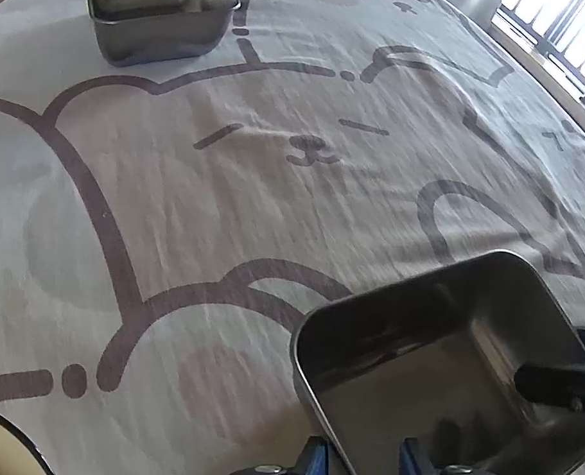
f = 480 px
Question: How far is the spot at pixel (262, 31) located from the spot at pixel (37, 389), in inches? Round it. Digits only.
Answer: 13

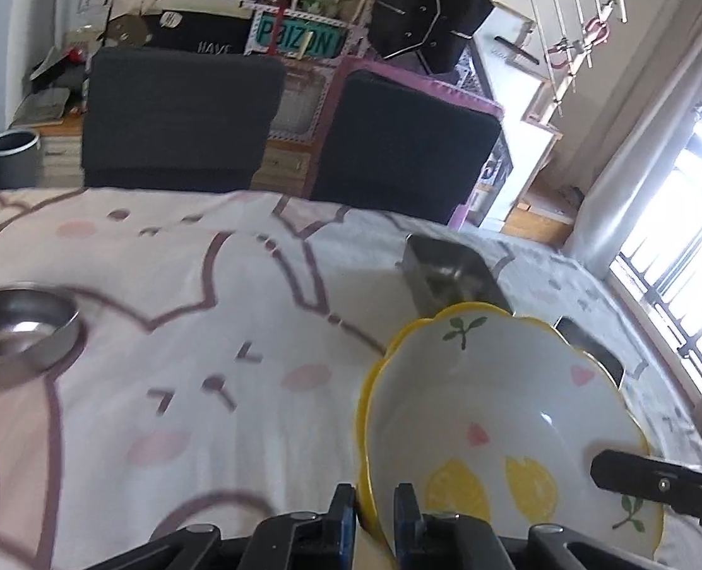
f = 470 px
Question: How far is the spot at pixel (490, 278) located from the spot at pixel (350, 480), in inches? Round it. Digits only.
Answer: 13

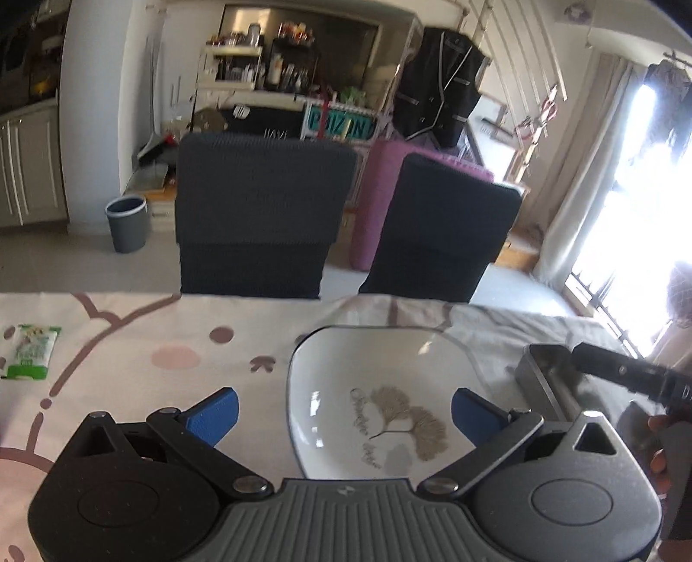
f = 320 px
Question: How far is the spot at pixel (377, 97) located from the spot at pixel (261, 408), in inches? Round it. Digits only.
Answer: 73

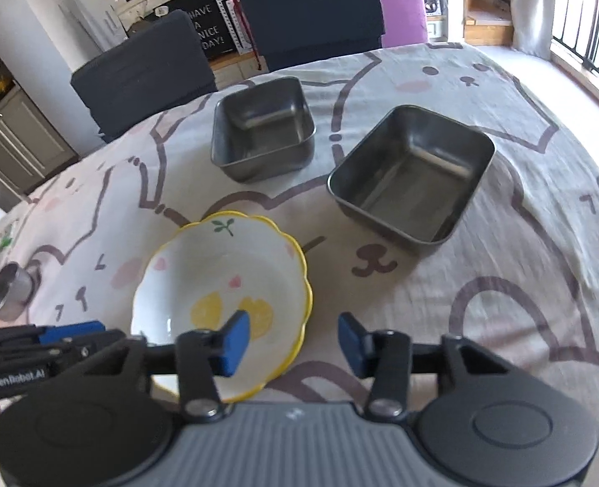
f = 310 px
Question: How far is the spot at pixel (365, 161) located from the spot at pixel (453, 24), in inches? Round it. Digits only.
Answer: 88

